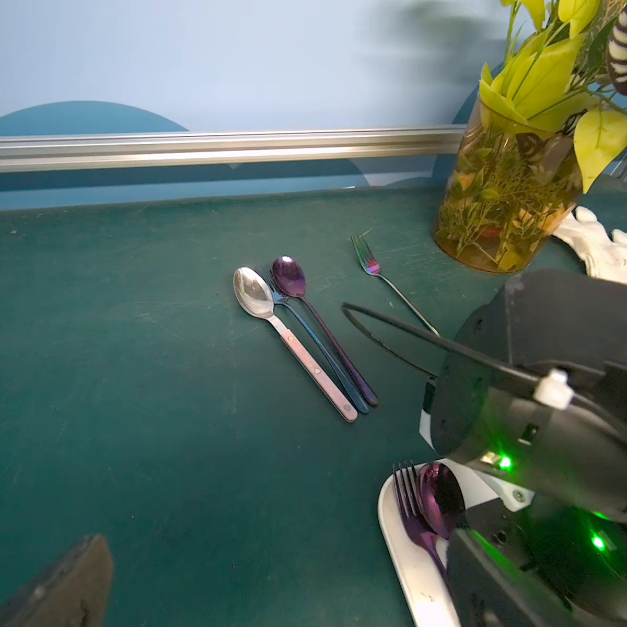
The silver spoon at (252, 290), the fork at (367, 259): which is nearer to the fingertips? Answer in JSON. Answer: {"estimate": "silver spoon"}
